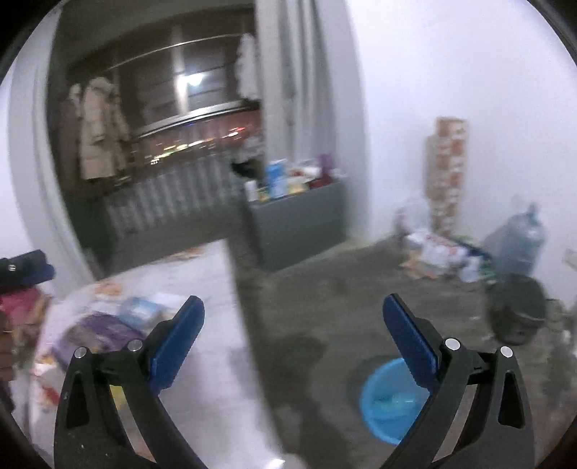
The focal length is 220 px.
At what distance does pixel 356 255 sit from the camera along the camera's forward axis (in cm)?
128.6

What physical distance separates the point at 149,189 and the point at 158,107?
91.6cm

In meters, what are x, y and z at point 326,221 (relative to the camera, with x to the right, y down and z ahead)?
(0.189, -0.087, 1.299)

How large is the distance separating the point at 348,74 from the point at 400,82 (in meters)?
0.344

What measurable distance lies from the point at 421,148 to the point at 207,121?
2044 millimetres

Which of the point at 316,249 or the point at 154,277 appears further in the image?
the point at 316,249

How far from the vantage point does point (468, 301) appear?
0.767 meters

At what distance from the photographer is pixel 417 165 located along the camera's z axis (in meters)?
1.276

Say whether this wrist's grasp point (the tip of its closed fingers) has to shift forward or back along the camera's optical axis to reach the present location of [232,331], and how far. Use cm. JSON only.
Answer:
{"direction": "forward", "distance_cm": 19.4}

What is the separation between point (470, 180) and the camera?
3.253 feet

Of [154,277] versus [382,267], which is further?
[382,267]

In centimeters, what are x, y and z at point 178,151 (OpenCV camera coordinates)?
(-124.1, -90.9, 202.6)

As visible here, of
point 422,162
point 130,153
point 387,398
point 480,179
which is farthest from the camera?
point 130,153

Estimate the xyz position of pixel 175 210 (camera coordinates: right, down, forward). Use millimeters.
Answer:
(-1351, -298, 2246)

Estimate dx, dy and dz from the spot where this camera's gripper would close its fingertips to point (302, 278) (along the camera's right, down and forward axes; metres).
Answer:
(0.044, 0.190, 1.051)

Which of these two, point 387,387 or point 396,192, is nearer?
point 387,387

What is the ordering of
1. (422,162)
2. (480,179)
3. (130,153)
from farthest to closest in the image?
(130,153) > (422,162) > (480,179)

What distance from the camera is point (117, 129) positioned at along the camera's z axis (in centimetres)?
139.1

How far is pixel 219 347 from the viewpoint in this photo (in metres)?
0.293

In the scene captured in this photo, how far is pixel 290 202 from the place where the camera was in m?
1.141

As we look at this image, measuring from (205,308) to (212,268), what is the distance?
0.128 meters

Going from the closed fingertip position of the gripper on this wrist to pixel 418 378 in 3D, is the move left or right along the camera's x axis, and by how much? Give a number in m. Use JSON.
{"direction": "right", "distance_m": 0.050}

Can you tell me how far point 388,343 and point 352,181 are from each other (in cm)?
95.4

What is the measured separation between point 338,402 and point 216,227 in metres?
1.802

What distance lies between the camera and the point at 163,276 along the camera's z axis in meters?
0.490

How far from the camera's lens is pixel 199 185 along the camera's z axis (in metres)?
2.261

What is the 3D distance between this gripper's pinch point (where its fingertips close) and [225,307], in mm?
292
